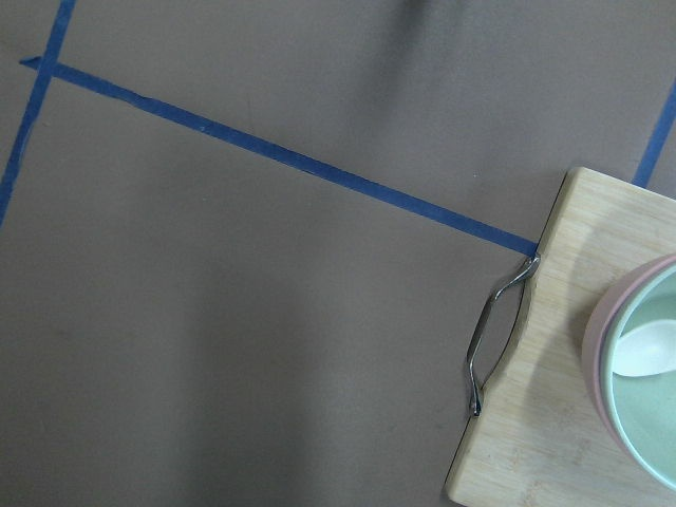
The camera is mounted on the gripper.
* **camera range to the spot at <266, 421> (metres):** 0.342
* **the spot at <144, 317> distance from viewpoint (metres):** 0.338
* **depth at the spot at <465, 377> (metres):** 0.337
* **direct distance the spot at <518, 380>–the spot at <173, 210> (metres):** 0.258
